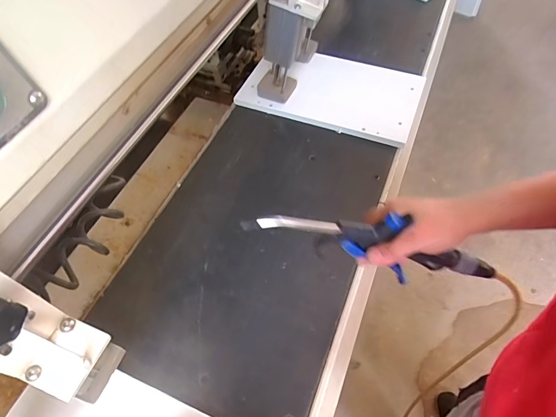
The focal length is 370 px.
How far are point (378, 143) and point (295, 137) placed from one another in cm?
18.3

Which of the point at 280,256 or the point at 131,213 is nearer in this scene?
the point at 280,256

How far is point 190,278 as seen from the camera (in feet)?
2.119

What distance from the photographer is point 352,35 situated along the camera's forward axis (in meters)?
1.020

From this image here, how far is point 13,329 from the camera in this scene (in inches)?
10.76

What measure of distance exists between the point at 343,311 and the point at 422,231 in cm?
27.1

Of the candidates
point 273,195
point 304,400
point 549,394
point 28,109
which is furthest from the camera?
point 273,195

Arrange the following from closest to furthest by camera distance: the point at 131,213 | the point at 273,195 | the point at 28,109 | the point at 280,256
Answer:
the point at 28,109 < the point at 280,256 < the point at 273,195 < the point at 131,213

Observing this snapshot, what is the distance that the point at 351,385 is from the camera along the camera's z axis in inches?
51.97

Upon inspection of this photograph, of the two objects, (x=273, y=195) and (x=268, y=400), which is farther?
(x=273, y=195)

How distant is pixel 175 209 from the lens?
0.736m

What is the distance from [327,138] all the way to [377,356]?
35.97 inches

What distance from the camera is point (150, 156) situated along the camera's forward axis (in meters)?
1.142

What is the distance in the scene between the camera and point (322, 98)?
101.9 centimetres

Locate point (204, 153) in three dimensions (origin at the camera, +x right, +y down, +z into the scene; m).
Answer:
(-0.163, -0.123, 0.827)

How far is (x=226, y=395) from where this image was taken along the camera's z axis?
0.547m

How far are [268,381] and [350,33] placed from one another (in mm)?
899

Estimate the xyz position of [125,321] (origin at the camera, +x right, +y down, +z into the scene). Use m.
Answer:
(-0.246, 0.182, 0.604)

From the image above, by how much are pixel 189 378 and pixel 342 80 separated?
0.782 m

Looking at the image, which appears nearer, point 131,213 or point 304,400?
point 304,400

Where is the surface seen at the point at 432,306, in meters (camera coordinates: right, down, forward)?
(0.609, 0.387, 1.475)

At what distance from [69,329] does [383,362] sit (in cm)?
122.8

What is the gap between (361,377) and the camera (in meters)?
1.329
